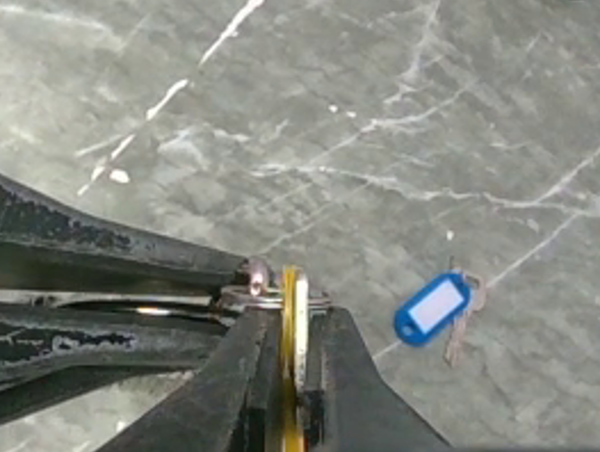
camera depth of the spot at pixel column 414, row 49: 51.1 centimetres.
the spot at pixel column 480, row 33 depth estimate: 52.9 centimetres.
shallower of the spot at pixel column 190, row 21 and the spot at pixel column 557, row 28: The spot at pixel column 190, row 21.
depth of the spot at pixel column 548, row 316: 49.1 centimetres.
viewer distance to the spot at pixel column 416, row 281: 47.3 centimetres.
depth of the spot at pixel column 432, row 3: 52.3 centimetres.
